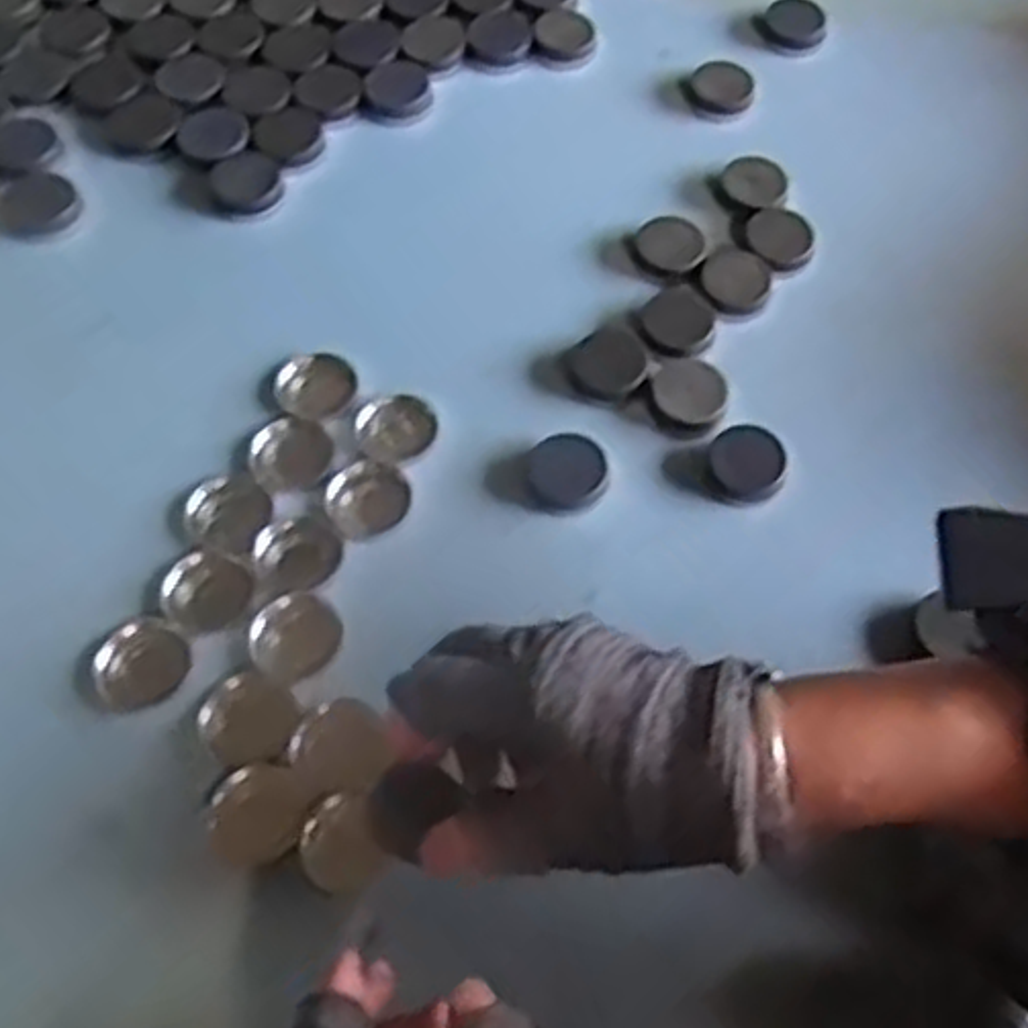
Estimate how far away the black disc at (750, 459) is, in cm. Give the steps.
Edges: (703, 464), (787, 464)
Physical span ≈ 3.6 cm
Apparent span = 787 − 703 = 84 px
Focal length ≈ 1260 px
Distance = focal length × physical span / apparent span = 1260 × 3.6 / 84 = 54.0 cm
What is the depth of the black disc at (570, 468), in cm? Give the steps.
Edges: (522, 473), (609, 473)
Physical span ≈ 3.6 cm
Apparent span = 609 − 522 = 87 px
Distance = focal length × physical span / apparent span = 1260 × 3.6 / 87 = 52.1 cm
